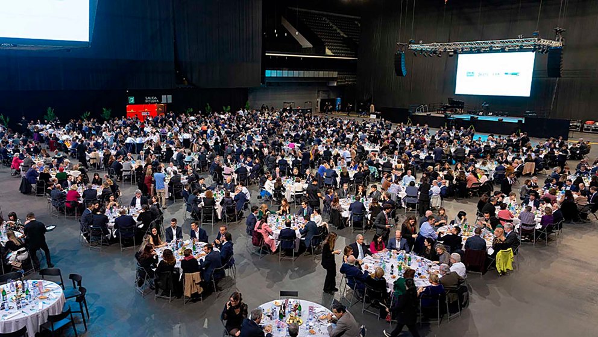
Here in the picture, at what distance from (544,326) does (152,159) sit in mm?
15027

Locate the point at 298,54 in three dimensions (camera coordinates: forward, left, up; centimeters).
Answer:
(4259, 9, 1173)

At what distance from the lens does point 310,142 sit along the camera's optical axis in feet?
81.3

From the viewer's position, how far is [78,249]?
10.9 meters

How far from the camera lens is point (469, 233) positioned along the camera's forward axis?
10.4m

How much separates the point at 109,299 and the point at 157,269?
50.8 inches

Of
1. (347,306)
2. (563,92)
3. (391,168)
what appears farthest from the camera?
(563,92)

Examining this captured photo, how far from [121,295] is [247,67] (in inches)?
1279

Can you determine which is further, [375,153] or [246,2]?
[246,2]

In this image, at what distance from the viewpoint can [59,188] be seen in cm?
1325

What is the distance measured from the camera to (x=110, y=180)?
13.2 meters

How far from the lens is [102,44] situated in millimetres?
30016

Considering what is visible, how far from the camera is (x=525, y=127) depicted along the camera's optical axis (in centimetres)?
2845

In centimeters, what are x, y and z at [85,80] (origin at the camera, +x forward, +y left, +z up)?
(3000, 1549, 638)

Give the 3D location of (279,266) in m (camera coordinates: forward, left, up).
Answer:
(10.13, 0.48, -2.41)

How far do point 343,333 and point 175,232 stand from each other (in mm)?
5450

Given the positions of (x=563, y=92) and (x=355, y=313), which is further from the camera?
(x=563, y=92)

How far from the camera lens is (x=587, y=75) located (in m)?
30.4

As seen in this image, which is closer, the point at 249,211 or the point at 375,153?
the point at 249,211

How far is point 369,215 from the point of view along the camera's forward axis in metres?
12.3

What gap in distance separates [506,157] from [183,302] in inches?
603

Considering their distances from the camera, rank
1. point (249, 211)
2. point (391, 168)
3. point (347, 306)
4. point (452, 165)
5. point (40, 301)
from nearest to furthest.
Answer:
point (40, 301) → point (347, 306) → point (249, 211) → point (391, 168) → point (452, 165)

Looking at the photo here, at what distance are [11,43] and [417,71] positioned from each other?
3574cm
